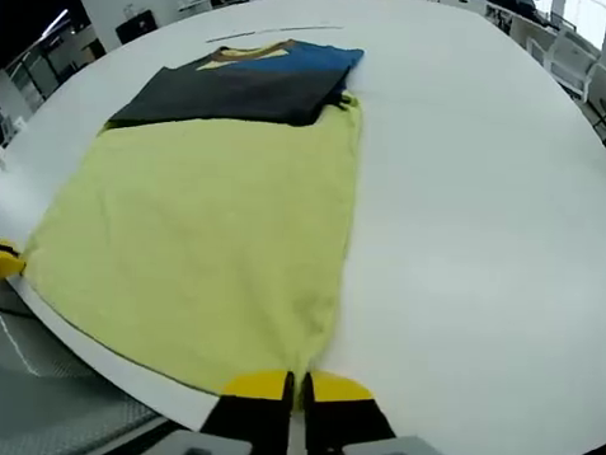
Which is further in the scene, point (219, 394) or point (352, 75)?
point (352, 75)

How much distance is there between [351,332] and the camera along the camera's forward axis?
0.396 ft

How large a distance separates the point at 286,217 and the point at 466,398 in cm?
14.3

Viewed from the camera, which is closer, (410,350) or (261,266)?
(410,350)

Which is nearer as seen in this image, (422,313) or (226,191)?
(422,313)

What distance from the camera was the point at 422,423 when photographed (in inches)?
3.54

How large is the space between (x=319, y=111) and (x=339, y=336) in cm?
18.5

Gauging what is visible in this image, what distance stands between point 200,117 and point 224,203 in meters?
0.135

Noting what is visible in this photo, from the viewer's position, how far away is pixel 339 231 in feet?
0.497

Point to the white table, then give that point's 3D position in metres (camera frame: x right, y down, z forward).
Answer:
(480, 214), at (0.116, -0.011, 0.148)

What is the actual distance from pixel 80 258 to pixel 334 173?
218mm

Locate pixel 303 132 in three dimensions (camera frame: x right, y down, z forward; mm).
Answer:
(1, -76, 207)

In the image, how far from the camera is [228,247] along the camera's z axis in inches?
6.13

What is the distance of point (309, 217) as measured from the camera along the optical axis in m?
0.159

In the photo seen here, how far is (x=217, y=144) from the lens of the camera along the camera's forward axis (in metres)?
0.214

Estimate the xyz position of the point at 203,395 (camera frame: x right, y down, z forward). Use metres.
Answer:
(-0.049, 0.084, 0.108)

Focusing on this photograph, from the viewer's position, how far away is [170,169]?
0.679 ft

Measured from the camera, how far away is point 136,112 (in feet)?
0.935
